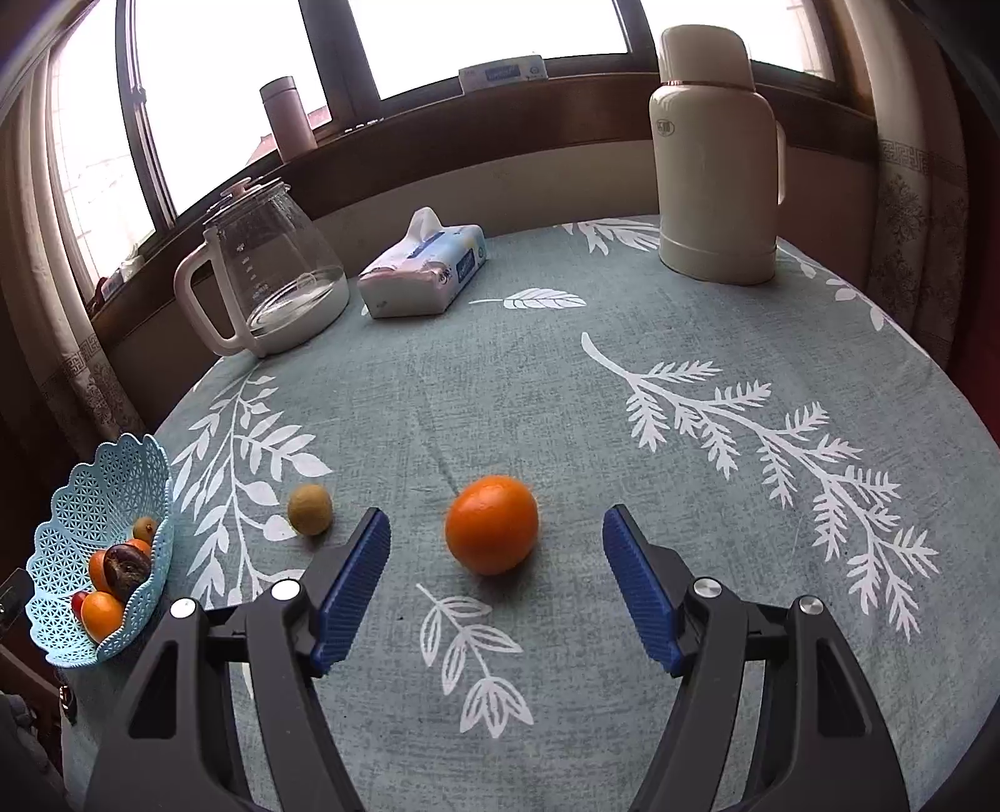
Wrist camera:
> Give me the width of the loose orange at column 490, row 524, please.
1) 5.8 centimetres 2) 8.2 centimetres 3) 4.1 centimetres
3)
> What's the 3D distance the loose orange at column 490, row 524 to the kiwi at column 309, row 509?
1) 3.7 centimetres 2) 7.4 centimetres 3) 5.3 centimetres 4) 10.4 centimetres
4)
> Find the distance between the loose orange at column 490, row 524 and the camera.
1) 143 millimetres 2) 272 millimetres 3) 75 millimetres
1)
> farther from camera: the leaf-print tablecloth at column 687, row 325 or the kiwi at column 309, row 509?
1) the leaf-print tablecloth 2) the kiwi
1)
